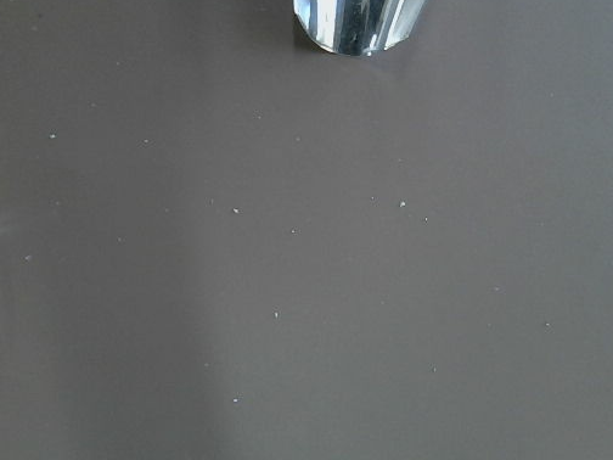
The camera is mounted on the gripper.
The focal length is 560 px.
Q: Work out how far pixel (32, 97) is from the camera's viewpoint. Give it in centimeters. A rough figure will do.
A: Around 33 centimeters.
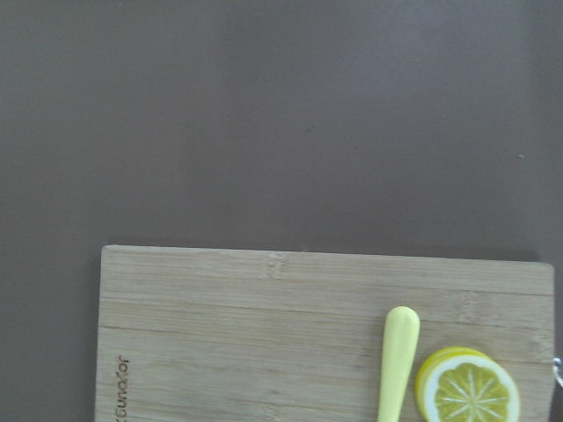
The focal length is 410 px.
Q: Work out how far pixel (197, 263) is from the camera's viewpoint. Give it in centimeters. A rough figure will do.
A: Around 31 centimeters.
